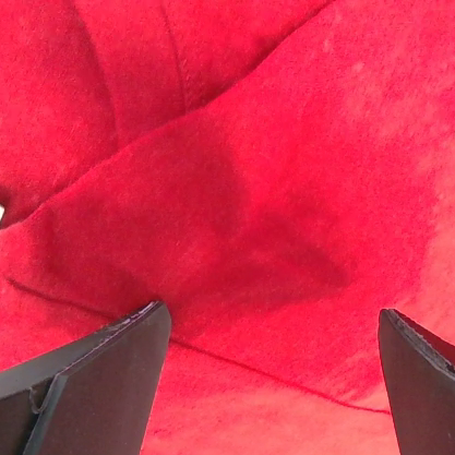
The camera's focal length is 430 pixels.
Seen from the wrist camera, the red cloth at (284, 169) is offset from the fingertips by 0.004m to the right.
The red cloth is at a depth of 0.130m.
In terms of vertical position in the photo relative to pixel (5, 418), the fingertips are further up.
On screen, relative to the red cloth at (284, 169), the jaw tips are lower.
